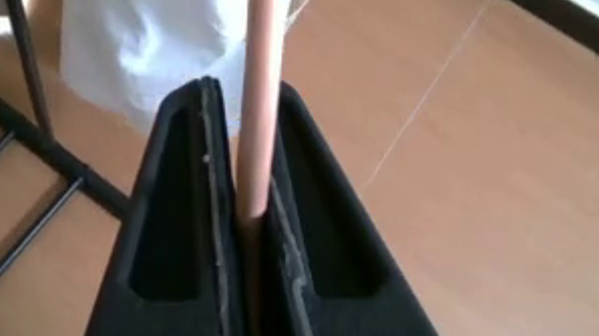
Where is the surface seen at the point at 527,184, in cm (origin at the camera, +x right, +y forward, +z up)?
(44.1, 139.9, -2.8)

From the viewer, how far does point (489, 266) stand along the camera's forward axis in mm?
1307

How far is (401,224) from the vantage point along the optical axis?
1.302 m

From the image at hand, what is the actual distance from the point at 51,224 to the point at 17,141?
0.615 feet

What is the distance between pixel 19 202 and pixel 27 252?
0.331 feet

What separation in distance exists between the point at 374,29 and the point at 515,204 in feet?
1.508

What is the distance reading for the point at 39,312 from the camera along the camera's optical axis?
111.8cm

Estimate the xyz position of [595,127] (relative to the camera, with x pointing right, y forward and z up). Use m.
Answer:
(0.606, 1.490, 0.088)

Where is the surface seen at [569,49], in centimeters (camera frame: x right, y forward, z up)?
(58.6, 156.0, 26.7)

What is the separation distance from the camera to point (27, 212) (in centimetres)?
118.0

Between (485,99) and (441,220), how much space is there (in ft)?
0.998

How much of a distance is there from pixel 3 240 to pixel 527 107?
3.616 feet

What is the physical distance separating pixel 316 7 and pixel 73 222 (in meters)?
0.701

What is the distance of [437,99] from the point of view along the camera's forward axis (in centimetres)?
143.0

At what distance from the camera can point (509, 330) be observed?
1.267 meters

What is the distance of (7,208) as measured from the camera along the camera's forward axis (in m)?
1.174

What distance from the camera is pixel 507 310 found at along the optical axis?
1281 mm

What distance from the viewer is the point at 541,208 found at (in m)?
1.383
